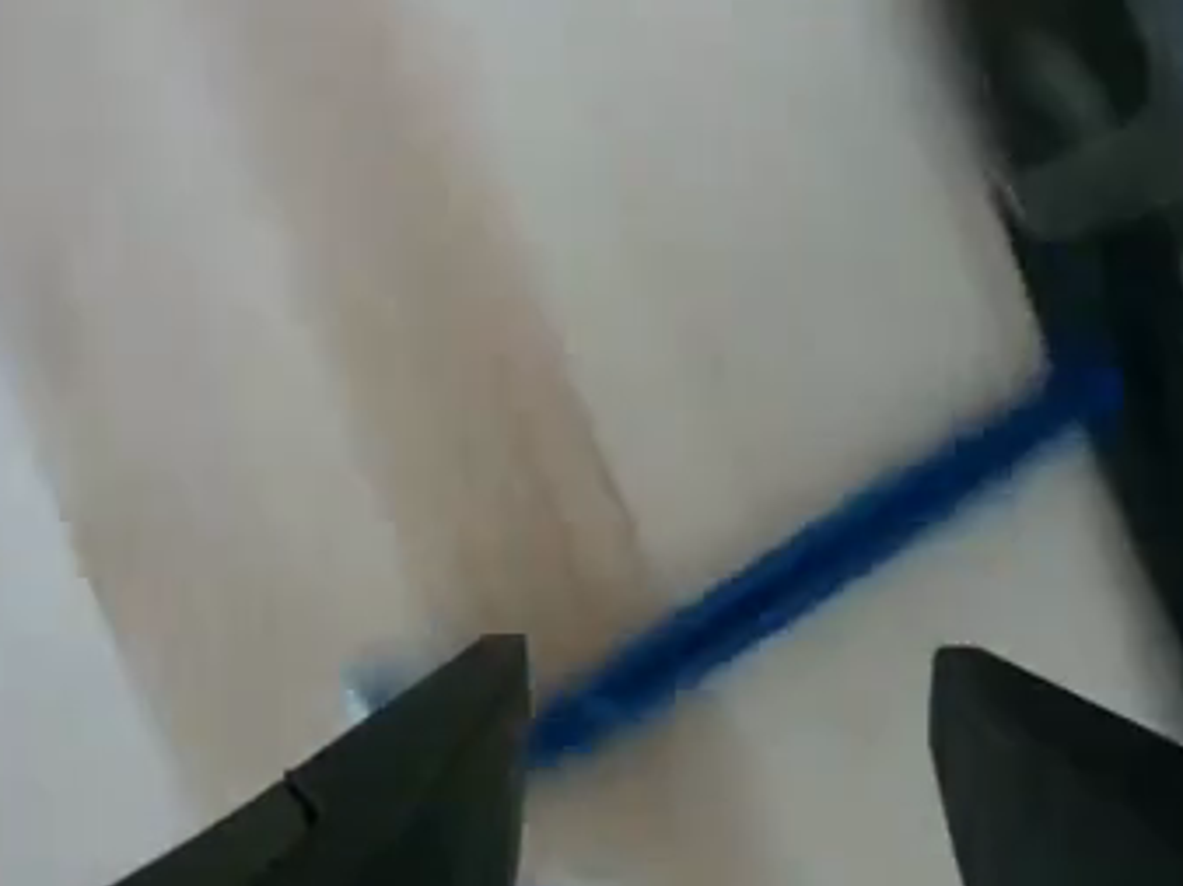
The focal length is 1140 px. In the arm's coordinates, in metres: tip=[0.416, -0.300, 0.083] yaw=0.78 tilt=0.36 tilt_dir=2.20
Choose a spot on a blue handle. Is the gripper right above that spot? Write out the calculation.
Blue handle: at (831, 565)
Going straight down, the gripper lands at: (681, 629)
Offset right in the image ≈ 0.022 m
Offset up in the image ≈ 0.009 m
Image right, in the arm's axes = (cos(yaw), sin(yaw)) = (cos(0.78), sin(0.78)) = (0.711, 0.703)
Image up, in the arm's axes = (-sin(yaw), cos(yaw)) = (-0.703, 0.711)
Move = offset right · image right + offset up · image up = 0.022 · (0.711, 0.703) + 0.009 · (-0.703, 0.711) = (0.009, 0.022) m
Target = tip + move = (0.416, -0.300) + (0.009, 0.022) = (0.425, -0.278) m
Length of the move = √(0.009² + 0.022²) = 0.024 m
Lined up (within 0.02 m)? 0.024 ≥ 0.02, so no
